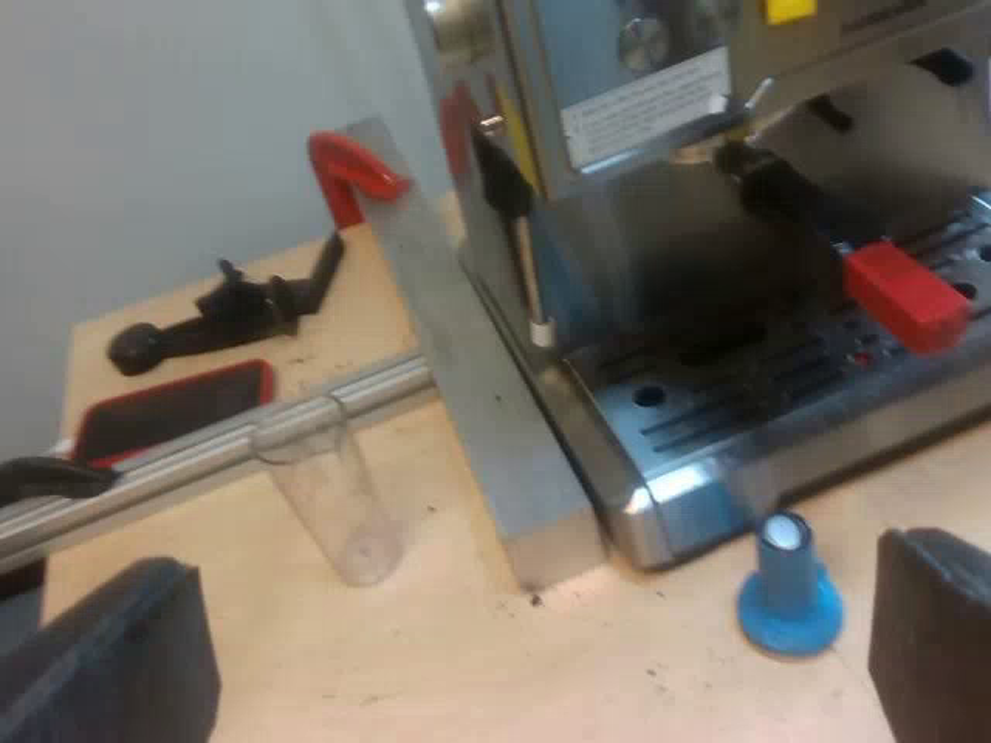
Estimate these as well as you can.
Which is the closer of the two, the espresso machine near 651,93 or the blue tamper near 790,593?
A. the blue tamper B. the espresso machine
B

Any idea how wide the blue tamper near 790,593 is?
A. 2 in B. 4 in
A

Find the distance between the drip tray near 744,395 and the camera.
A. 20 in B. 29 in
A

